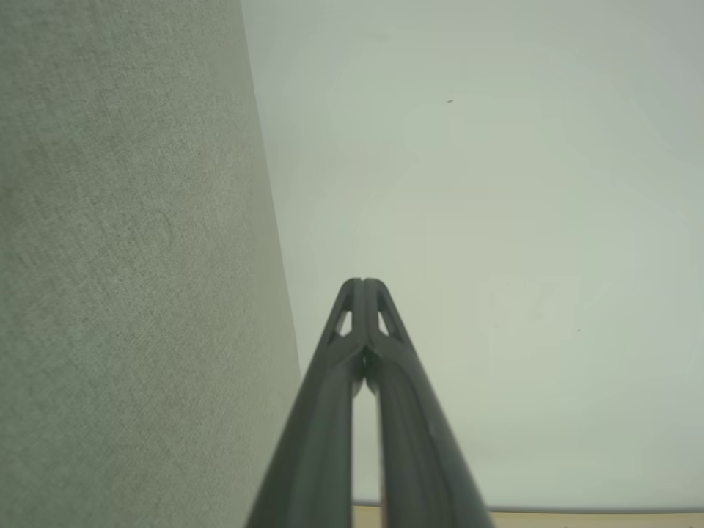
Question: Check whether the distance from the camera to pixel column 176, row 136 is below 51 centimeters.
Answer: Yes

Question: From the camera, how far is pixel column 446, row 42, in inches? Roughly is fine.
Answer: 18

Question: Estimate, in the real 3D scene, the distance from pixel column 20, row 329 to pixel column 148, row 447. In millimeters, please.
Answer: 109

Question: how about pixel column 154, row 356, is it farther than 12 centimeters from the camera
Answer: Yes

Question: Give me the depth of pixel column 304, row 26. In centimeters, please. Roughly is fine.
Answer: 47

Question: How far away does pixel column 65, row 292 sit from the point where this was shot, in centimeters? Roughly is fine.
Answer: 14

